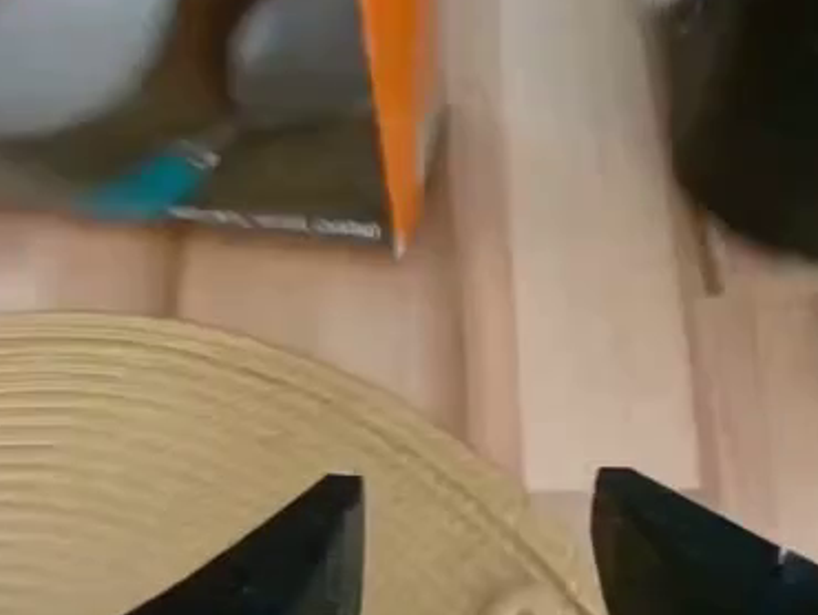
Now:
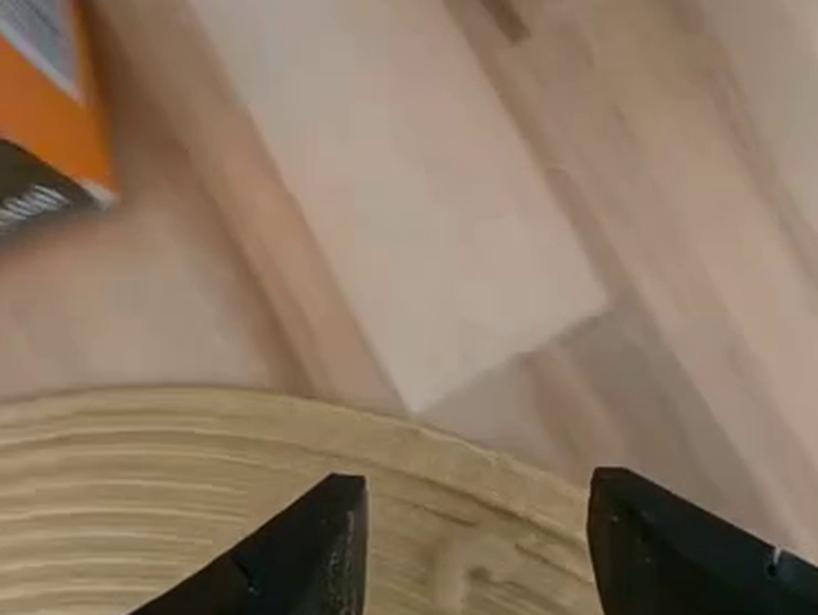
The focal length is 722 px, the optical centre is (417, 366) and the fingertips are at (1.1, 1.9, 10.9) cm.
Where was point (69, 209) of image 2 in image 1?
[374, 244]
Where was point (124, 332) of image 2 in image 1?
[354, 336]
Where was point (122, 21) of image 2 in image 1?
[457, 157]
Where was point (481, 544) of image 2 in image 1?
[537, 599]
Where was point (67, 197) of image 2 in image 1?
[381, 237]
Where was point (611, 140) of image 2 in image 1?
[746, 386]
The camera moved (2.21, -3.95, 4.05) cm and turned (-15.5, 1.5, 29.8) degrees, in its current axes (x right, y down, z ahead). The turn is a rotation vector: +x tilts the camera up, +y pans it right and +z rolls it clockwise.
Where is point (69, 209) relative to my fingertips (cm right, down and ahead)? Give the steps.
Match in image 1: (374, 244)
Lens distortion: small
With the camera's turn undone = (374, 244) rotated by (15.5, -1.5, -29.8) degrees = (239, 84)
Shift in x = 239 − 69 = 170 px
Pixels from centre = 239 − 417 = -178 px
Depth = (focal length × move right − pixels from centre × move ahead) ÷ shift = (722 × 2.21 − (-178) × 4.05) ÷ 170 = (1595.62 − (-720.9)) ÷ 170 = 2316.52 ÷ 170 = 13.6 cm
Right of the camera = (x − centre x) × depth ÷ focal length = (69 − 417) × 13.6 ÷ 722 = -6.6 cm
Down from the camera = (y − centre y) × depth ÷ focal length = (209 − 366) × 13.6 ÷ 722 = -3.0 cm
From the fingertips = (right, down, depth) − fingertips = (-6.6, -3.0, 13.6) − (1.1, 1.9, 10.9) = (-7.7, -4.9, 2.7) cm
Between the fingers? no
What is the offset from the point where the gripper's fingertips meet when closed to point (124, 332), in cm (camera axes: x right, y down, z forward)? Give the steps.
Match in image 1: (354, 336)
Lens distortion: small
With the camera's turn undone = (354, 336) rotated by (15.5, -1.5, -29.8) degrees = (274, 185)
Shift in x = 274 − 124 = 150 px
Pixels from centre = 274 − 417 = -143 px
Depth = (focal length × move right − pixels from centre × move ahead) ÷ shift = (722 × 2.21 − (-143) × 4.05) ÷ 150 = (1595.62 − (-579.15)) ÷ 150 = 2174.77 ÷ 150 = 14.5 cm
Right of the camera = (x − centre x) × depth ÷ focal length = (124 − 417) × 14.5 ÷ 722 = -5.9 cm
Down from the camera = (y − centre y) × depth ÷ focal length = (332 − 366) × 14.5 ÷ 722 = -0.7 cm
From the fingertips = (right, down, depth) − fingertips = (-5.9, -0.7, 14.5) − (1.1, 1.9, 10.9) = (-7.0, -2.6, 3.6) cm
Between the fingers? no
